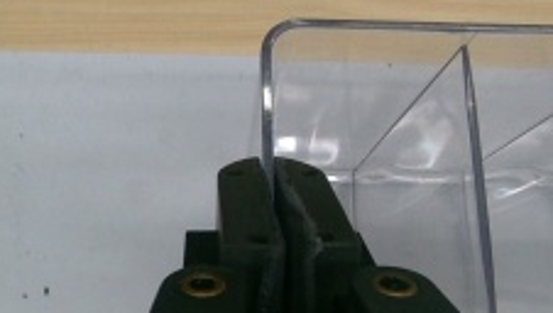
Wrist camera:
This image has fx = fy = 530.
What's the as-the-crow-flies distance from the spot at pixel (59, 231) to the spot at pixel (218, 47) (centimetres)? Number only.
11.2
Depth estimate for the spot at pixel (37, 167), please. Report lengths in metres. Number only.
0.198
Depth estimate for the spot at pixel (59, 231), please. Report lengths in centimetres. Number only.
18.9
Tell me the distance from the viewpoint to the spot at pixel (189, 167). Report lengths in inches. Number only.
8.1
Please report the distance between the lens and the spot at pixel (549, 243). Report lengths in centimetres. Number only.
20.8
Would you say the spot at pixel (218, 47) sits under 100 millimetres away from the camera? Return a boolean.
False
